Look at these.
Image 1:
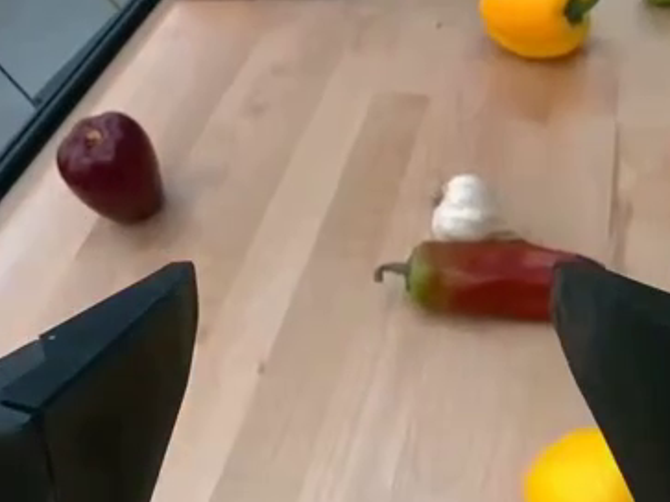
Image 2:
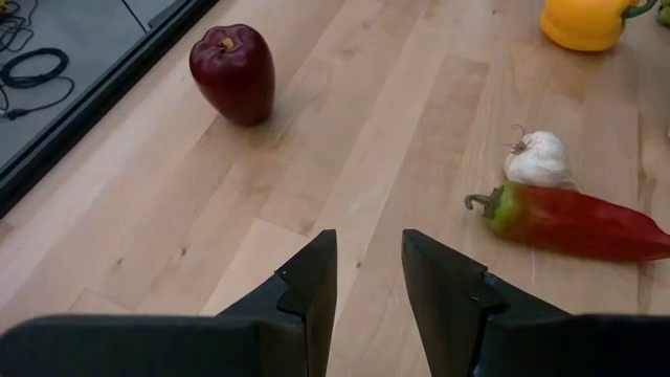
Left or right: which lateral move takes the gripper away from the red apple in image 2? right
